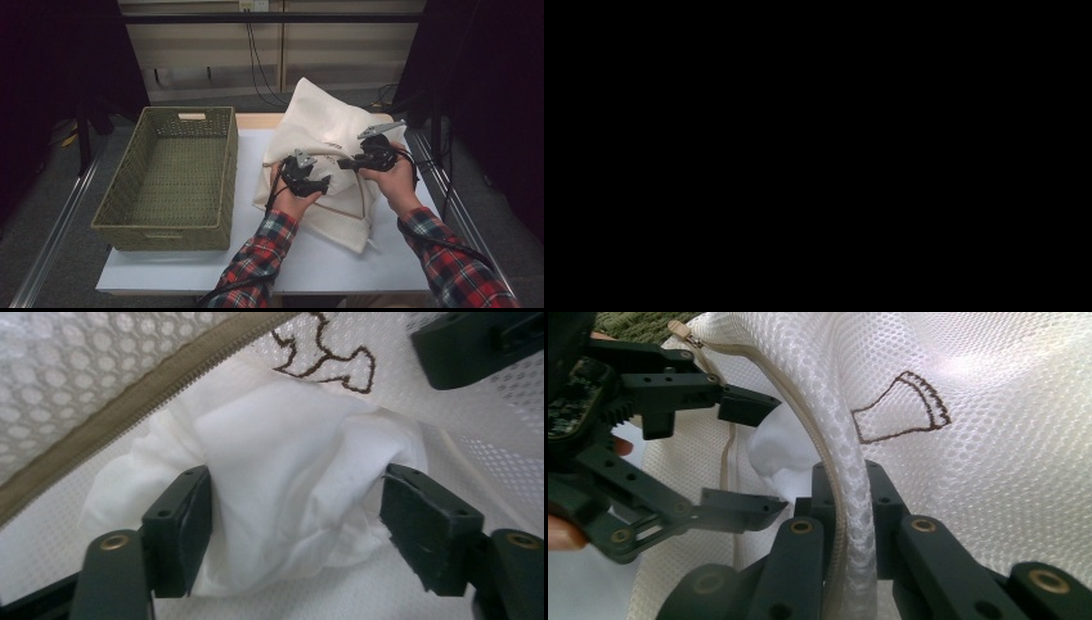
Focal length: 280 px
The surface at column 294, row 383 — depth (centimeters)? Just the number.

9.4

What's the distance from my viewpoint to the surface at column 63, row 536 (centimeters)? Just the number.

15.5

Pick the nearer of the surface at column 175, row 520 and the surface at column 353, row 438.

surface at column 175, row 520

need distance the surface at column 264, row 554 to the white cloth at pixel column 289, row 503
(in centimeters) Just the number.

1.8

